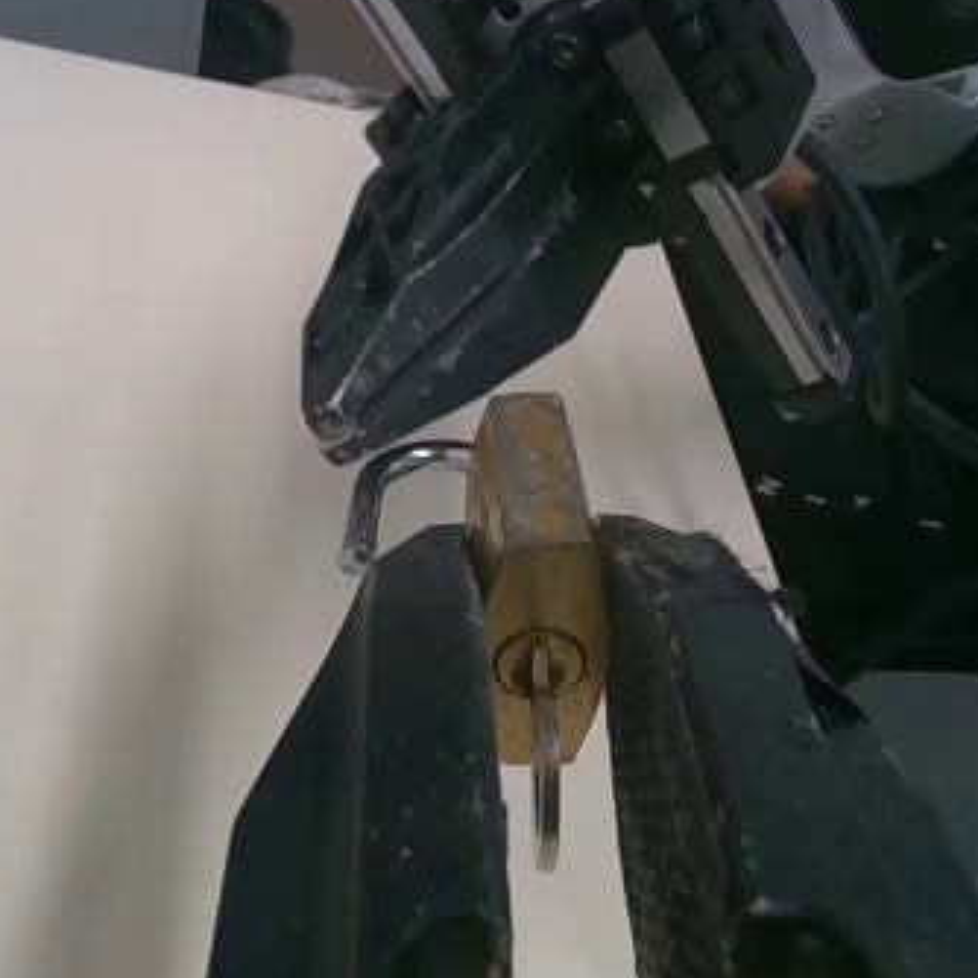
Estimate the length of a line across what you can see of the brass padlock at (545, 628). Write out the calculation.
Physical size ~ 3.7 cm
Opposite edges: (512, 393), (564, 762)
Size in pixels = sqrt((564 - 512)**2 + (762 - 393)**2) = 373 px
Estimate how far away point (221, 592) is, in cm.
29.1
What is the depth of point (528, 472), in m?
0.107
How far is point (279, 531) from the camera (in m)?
0.313
